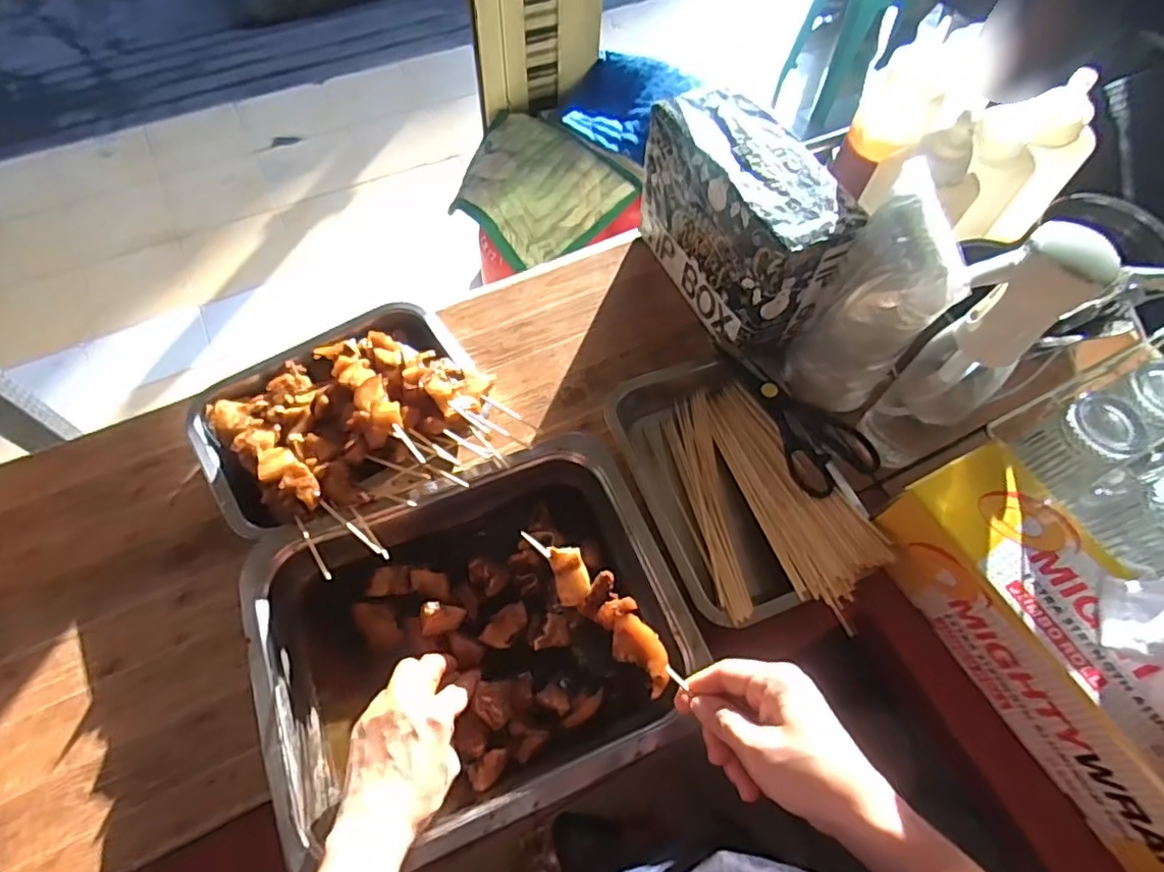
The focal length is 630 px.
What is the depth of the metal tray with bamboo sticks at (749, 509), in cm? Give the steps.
Edges: (620, 386), (845, 626)
Physical size ~ 32.0 cm
Size in the image = sqrt((845 - 620)**2 + (626 - 386)**2) = 329 px
Distance from the camera = focal length * physical size / size in the image = 630 * 32.0 / 329 = 61.3 cm
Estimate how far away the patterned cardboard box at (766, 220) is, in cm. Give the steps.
Edges: (652, 108), (822, 289)
Physical size ~ 26.7 cm
Size in the image = sqrt((822 - 652)**2 + (289 - 108)**2) = 248 px
Distance from the camera = focal length * physical size / size in the image = 630 * 26.7 / 248 = 67.8 cm
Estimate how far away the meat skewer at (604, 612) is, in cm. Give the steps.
Edges: (533, 535), (683, 690)
Physical size ~ 15.6 cm
Size in the image = sqrt((683 - 533)**2 + (690 - 535)**2) = 216 px
Distance from the camera = focal length * physical size / size in the image = 630 * 15.6 / 216 = 45.5 cm
